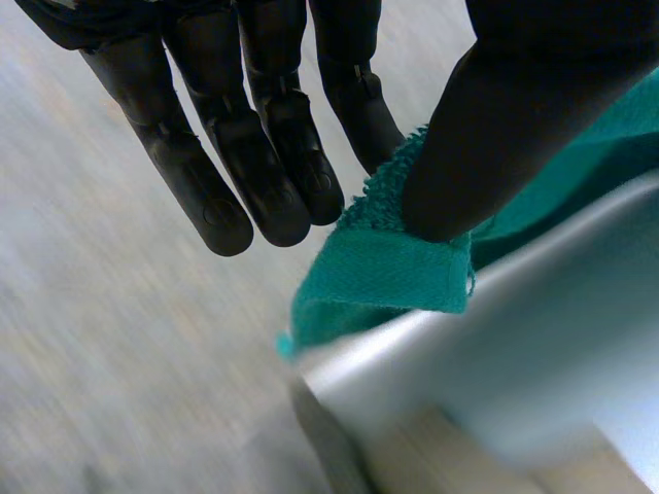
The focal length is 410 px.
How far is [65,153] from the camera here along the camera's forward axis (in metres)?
0.376

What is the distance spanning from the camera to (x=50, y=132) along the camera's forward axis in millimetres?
372

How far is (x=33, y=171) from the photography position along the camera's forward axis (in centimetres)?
37.3

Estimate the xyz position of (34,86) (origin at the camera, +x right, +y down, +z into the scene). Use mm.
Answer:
(-270, -149, 365)

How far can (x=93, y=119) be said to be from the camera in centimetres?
37.7

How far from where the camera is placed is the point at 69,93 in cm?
37.1

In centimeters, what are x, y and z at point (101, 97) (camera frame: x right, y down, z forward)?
(-21.5, -14.4, 37.6)

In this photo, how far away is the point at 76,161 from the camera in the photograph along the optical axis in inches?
14.87

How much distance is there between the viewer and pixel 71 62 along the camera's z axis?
369mm

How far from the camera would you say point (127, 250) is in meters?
0.395

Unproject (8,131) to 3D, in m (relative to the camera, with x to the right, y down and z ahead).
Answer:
(-0.294, -0.109, 0.366)

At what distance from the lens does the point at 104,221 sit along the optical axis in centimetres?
38.8
